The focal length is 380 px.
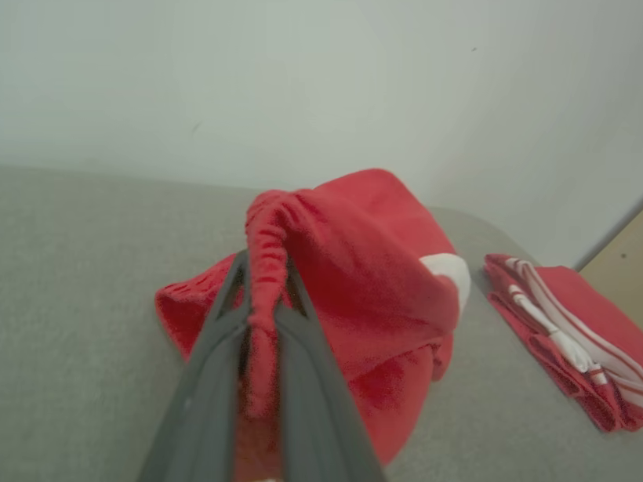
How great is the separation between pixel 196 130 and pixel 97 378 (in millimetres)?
394

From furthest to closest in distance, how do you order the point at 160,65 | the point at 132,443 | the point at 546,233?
the point at 546,233 → the point at 160,65 → the point at 132,443

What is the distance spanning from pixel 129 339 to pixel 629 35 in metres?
0.911

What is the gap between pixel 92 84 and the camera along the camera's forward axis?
398 millimetres

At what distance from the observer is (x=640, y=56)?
30.09 inches

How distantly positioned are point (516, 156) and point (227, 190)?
653 millimetres

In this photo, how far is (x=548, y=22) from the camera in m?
0.629

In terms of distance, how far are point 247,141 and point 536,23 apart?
469mm

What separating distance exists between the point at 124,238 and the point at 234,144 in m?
0.316

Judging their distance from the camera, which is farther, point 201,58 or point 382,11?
point 382,11

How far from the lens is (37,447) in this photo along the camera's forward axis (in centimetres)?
13.1

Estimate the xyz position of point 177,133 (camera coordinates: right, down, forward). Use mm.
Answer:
(-188, -142, 481)

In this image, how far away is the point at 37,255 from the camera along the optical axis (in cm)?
19.7

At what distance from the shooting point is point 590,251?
1227mm

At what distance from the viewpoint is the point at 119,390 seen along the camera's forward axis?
0.536ft

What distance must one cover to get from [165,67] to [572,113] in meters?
0.743

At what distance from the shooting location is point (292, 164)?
1.936ft

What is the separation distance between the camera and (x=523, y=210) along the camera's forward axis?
0.941m

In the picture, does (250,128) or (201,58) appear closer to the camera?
(201,58)

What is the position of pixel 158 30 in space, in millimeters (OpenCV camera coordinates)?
(-179, -235, 398)

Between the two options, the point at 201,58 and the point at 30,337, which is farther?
the point at 201,58

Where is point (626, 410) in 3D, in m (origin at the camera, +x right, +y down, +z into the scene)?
(0.247, 0.138, 0.338)

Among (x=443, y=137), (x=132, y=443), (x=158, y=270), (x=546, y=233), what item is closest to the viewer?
(x=132, y=443)
